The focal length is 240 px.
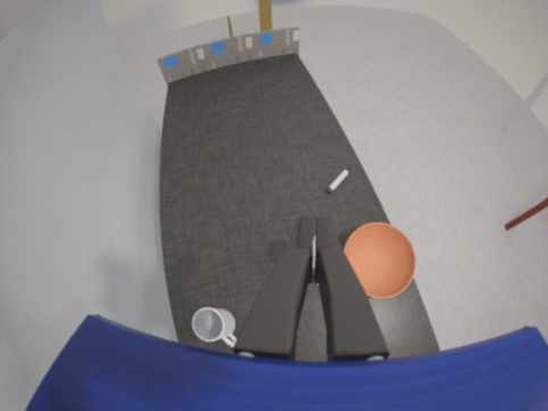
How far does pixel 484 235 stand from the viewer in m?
1.361

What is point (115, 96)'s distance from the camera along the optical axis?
2.309ft

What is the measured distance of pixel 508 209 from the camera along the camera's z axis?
1.420m

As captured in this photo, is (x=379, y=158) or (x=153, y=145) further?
(x=379, y=158)

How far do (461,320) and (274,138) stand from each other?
165.3cm

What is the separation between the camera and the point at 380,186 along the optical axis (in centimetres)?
162.4

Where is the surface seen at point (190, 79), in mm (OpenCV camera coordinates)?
(-386, -546, 915)

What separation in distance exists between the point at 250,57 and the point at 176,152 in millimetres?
559

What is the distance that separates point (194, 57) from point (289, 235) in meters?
0.847

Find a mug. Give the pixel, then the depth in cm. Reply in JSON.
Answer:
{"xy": [214, 324], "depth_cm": 49.8}

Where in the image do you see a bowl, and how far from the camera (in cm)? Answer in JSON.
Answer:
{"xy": [381, 259], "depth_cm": 52.9}

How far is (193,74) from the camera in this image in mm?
930

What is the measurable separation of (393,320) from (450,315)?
4.000 feet

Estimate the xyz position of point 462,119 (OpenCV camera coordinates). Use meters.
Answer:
(2.026, -0.967, 1.909)

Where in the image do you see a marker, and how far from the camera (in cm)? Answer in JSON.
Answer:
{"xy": [338, 180], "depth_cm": 62.0}

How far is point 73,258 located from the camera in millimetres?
401

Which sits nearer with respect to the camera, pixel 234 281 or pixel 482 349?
pixel 482 349

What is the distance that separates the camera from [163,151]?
73.9 cm

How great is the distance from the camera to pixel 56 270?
0.337 metres

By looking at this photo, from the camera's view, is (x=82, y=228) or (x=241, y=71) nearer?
(x=82, y=228)
